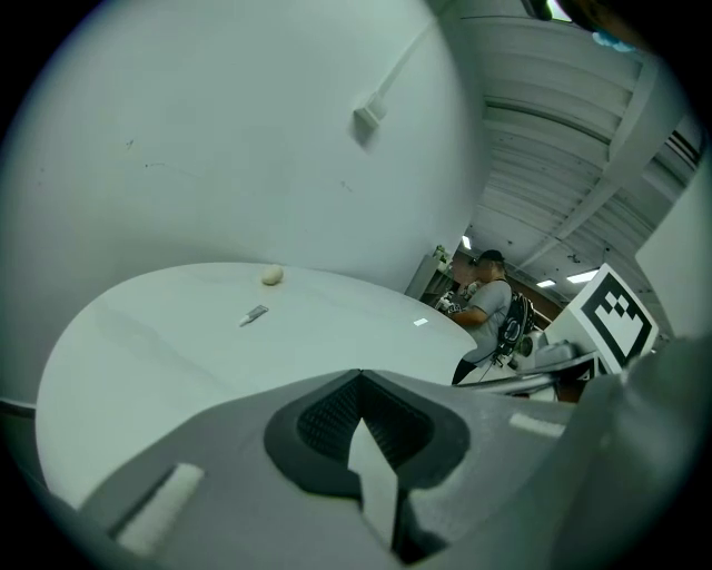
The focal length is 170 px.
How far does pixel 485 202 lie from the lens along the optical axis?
229.5cm

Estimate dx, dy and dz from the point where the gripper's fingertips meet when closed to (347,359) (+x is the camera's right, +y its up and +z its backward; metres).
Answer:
(-0.024, -0.066, -0.157)

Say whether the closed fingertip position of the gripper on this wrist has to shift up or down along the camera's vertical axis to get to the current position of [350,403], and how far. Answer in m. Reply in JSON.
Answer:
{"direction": "down", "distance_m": 0.021}

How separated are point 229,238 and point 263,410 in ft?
1.501

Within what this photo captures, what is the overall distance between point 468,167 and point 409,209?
918mm

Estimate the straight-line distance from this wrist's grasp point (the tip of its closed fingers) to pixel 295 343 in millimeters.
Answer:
175

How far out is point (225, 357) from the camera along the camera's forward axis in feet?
0.536

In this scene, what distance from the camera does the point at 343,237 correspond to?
62.5cm

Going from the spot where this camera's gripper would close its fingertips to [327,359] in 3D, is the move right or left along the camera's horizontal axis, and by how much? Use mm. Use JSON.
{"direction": "left", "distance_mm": 54}

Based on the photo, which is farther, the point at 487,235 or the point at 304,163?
the point at 487,235

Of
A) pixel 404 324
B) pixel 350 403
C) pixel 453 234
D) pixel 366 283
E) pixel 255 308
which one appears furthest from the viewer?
pixel 453 234

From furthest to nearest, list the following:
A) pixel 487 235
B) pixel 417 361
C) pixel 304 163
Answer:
pixel 487 235 > pixel 304 163 > pixel 417 361

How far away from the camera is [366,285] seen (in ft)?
2.384

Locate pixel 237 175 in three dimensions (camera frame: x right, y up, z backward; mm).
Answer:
(-280, 263, -300)

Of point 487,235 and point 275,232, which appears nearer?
point 275,232

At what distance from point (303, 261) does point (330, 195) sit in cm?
23.8

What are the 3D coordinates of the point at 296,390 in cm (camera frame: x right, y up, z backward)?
(-3.1, -5.3, -7.6)

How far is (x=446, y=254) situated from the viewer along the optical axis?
1.301 m

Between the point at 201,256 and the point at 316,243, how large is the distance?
13.65 inches

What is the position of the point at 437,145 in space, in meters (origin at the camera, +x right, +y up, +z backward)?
(0.438, 0.774, -0.697)

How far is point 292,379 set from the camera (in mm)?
187

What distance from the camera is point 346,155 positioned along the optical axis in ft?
1.484

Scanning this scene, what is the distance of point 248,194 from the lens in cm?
34.1

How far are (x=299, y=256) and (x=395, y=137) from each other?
59.3cm

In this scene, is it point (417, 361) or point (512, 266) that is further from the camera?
point (512, 266)

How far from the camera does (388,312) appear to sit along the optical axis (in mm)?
550

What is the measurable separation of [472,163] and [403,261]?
1145mm
